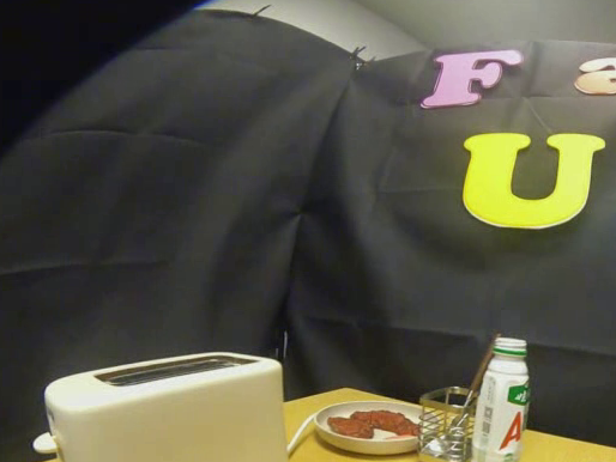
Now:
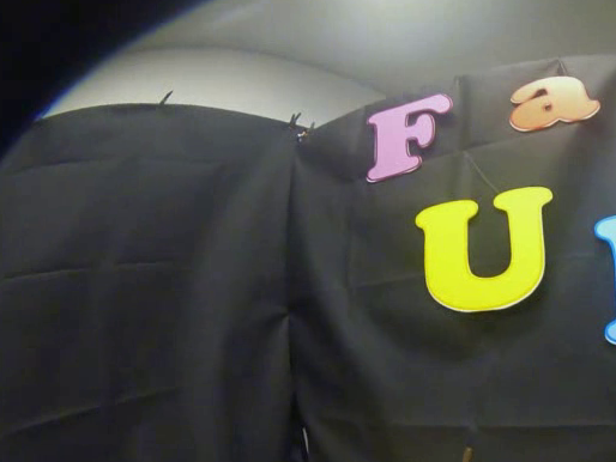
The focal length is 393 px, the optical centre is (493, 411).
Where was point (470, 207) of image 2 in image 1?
[523, 140]
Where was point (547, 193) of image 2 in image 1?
[600, 142]
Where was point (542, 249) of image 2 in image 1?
[587, 185]
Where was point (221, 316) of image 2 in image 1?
[235, 202]
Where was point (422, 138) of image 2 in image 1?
[486, 80]
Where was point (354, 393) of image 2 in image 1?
[353, 298]
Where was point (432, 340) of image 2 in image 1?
[453, 249]
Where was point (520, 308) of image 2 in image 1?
[554, 231]
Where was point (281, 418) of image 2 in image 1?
[264, 319]
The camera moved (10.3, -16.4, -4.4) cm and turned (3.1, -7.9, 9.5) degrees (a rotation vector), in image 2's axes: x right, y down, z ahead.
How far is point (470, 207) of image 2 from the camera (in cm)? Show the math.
Same point in image 1: (523, 140)
Lens distortion: too large to triangulate
Depth by eye ≈ 77.3 cm
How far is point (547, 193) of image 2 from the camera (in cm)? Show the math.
Same point in image 1: (600, 142)
Lens distortion: too large to triangulate
Depth by eye ≈ 70.1 cm
